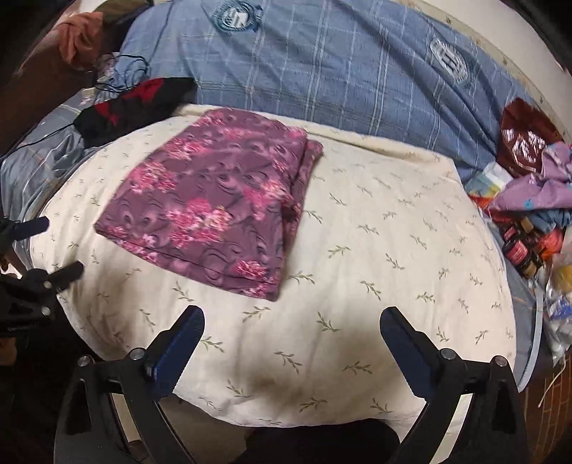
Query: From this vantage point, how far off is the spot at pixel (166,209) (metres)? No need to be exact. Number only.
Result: 0.19
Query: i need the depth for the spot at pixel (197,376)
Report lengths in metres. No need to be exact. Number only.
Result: 0.14
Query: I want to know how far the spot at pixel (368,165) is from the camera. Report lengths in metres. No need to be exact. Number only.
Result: 0.34
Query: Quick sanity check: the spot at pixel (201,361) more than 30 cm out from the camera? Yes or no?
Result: no
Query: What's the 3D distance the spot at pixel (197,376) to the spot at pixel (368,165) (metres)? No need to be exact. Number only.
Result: 0.38
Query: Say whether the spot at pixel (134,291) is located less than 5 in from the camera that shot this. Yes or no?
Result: no
